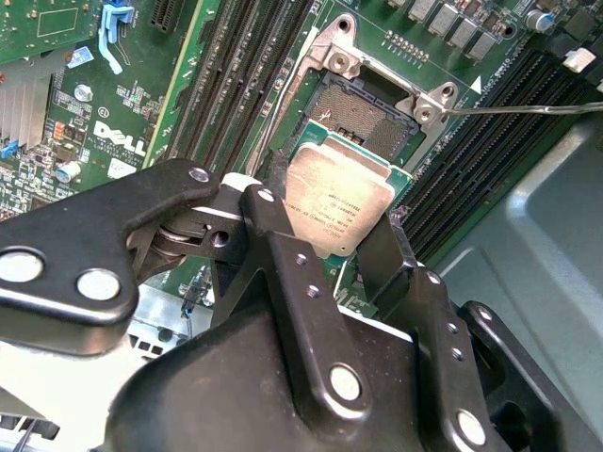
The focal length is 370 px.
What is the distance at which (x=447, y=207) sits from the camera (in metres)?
0.200

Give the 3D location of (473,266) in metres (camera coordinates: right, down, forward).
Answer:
(0.094, 0.023, 0.203)

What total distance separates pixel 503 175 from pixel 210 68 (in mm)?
151

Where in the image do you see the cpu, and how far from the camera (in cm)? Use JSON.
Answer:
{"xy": [338, 200], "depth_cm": 14.3}

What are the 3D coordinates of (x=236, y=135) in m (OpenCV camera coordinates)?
(-0.031, -0.043, 0.181)

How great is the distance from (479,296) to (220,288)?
14.5cm

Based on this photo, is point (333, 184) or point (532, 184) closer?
point (333, 184)

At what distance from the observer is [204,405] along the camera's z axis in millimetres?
52

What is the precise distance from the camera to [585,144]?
0.570ft

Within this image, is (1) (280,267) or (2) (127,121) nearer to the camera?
(1) (280,267)

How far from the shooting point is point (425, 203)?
200mm

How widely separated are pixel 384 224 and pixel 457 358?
0.219 ft

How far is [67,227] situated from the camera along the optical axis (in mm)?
65

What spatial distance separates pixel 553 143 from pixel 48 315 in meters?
0.215

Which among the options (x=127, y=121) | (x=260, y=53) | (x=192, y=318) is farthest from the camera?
(x=192, y=318)

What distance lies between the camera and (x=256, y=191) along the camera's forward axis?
108mm

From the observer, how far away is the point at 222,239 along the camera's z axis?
0.347 ft

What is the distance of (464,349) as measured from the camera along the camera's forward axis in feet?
0.288
